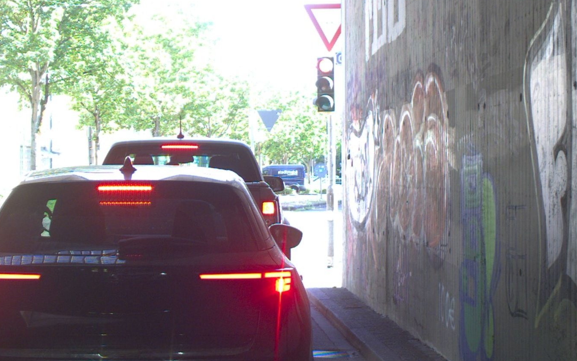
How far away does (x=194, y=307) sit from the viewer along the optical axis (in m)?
6.41

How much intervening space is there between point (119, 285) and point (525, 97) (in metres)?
3.25

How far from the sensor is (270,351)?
256 inches

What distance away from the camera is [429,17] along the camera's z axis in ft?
39.9

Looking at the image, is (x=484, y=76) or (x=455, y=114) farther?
(x=455, y=114)

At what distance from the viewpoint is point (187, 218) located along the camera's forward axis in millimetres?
6658

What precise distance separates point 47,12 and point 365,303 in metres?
44.5

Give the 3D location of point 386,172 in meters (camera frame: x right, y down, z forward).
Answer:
(0.99, -0.08, 14.98)

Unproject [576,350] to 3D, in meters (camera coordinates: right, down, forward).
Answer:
(1.45, 0.85, 7.43)

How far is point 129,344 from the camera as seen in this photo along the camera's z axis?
6363 mm

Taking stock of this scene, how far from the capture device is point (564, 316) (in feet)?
25.5

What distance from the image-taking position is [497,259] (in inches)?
370

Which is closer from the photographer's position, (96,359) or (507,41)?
(96,359)

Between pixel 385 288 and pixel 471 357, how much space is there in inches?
181

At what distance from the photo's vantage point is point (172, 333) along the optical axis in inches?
255

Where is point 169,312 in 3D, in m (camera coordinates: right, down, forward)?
(-0.51, 0.57, 6.37)

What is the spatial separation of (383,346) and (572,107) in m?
5.07

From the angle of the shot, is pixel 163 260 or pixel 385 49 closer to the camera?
pixel 163 260

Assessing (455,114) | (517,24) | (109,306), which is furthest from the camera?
(455,114)

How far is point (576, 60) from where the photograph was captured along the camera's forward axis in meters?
7.47

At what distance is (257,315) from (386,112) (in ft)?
28.0

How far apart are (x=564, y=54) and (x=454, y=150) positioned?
10.9 feet

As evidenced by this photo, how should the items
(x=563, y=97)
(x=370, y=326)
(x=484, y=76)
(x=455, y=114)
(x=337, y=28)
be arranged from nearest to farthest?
(x=563, y=97), (x=484, y=76), (x=455, y=114), (x=370, y=326), (x=337, y=28)
